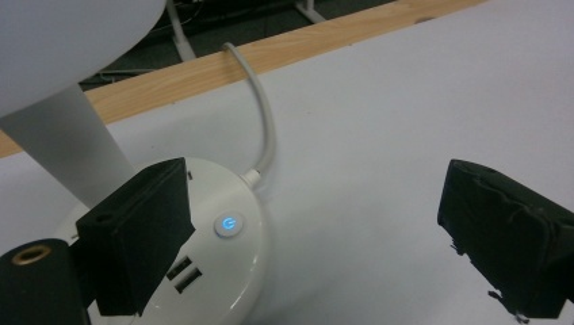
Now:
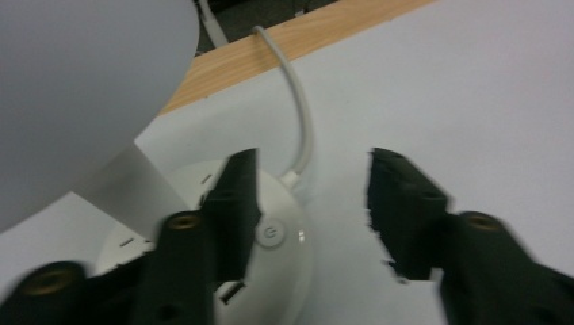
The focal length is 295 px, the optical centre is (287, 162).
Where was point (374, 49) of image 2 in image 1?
[335, 68]
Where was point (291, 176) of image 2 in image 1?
[253, 174]
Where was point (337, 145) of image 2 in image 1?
[299, 150]
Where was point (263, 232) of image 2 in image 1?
[221, 222]
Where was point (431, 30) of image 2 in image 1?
[386, 55]
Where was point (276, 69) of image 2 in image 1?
[244, 81]
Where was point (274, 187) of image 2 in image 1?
[235, 182]
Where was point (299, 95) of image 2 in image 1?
[265, 104]
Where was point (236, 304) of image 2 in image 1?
[190, 292]
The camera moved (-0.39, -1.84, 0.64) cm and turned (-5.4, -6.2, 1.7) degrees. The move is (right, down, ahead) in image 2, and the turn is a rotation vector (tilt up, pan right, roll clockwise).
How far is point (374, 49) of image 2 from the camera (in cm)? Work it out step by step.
Match in image 1: (335, 68)
Lens distortion: small
With the camera's turn undone = (335, 68) rotated by (5.4, 6.2, -1.7) degrees = (367, 32)
Disparity in y = 32 − 49 = -17 px
Pixels from centre = 32 − 162 = -130 px
Depth = (focal length × move down − pixels from centre × move ahead) ÷ disparity = (295 × (-1.84) − (-130) × 0.64) ÷ (-17) = (-542.8 − (-83.2)) ÷ (-17) = -459.6 ÷ (-17) = 27.0 cm
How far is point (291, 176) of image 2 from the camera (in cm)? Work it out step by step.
Match in image 1: (253, 174)
Lens distortion: small
With the camera's turn undone = (253, 174) rotated by (5.4, 6.2, -1.7) degrees = (285, 147)
Disparity in y = 147 − 176 = -29 px
Pixels from centre = 147 − 162 = -15 px
Depth = (focal length × move down − pixels from centre × move ahead) ÷ disparity = (295 × (-1.84) − (-15) × 0.64) ÷ (-29) = (-542.8 − (-9.6)) ÷ (-29) = -533.2 ÷ (-29) = 18.4 cm
